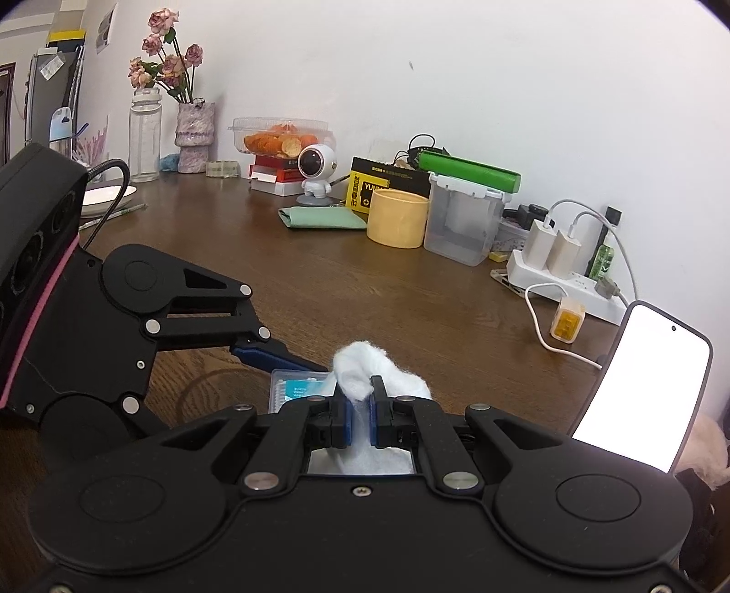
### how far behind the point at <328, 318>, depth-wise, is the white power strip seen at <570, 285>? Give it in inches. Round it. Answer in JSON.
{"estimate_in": 3}

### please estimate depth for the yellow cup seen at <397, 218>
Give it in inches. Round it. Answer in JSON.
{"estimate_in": 21}

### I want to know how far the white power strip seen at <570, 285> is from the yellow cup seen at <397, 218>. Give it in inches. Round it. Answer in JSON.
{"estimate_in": 11}

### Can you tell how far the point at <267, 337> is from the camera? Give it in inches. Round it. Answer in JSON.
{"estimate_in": 8}

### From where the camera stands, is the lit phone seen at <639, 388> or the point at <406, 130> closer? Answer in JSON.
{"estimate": "lit phone seen at <639, 388>"}

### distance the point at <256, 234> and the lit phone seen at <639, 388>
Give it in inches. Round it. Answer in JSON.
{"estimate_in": 20}

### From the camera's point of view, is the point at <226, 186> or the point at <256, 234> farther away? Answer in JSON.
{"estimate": "point at <226, 186>"}

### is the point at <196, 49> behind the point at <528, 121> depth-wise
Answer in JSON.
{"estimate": true}

